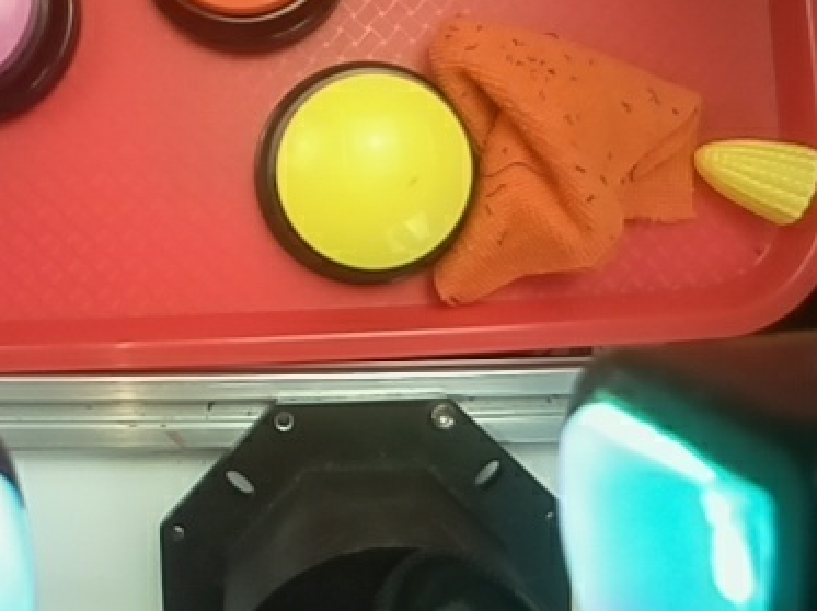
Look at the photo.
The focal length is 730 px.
With the gripper opened to 150 millimeters, will the yellow dome button fit between the fingers?
a: No
b: Yes
Answer:
b
distance the yellow dome button at (369, 169) and the crumpled orange cloth at (559, 156)
a: 20 millimeters
b: 66 millimeters
c: 36 millimeters
d: 11 millimeters
Answer:
b
